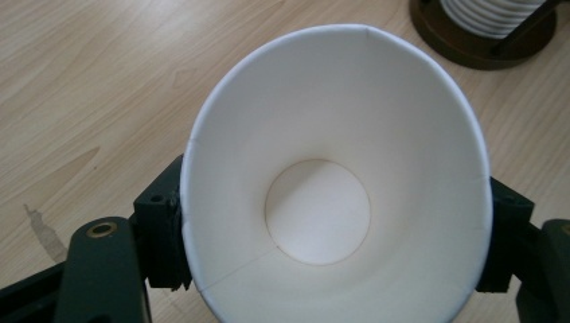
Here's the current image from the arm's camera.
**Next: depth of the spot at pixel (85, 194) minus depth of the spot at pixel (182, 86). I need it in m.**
-0.027 m.

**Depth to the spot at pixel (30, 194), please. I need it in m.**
0.175 m.

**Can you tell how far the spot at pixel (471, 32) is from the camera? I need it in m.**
0.209 m.

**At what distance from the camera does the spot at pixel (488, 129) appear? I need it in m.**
0.197 m.

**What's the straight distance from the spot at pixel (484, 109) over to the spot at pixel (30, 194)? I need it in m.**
0.301 m.

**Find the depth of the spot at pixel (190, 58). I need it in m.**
0.211 m.

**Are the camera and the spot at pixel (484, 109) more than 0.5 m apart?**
No.

